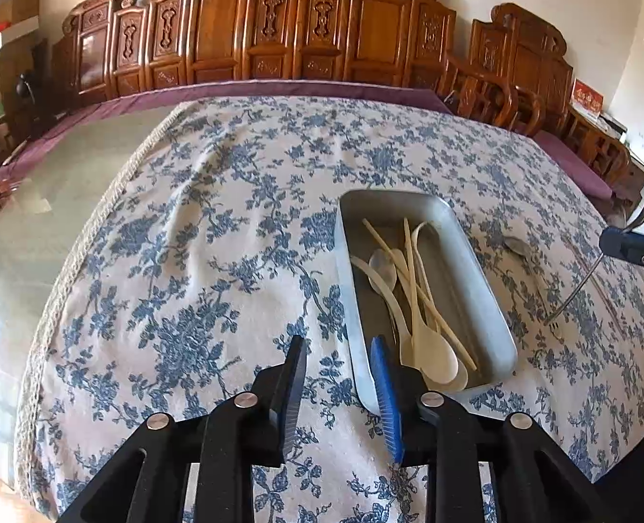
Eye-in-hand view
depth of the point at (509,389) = 0.217 metres
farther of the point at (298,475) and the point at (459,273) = the point at (459,273)
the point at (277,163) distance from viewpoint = 0.417 metres
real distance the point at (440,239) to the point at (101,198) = 0.477 metres
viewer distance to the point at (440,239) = 0.317 metres
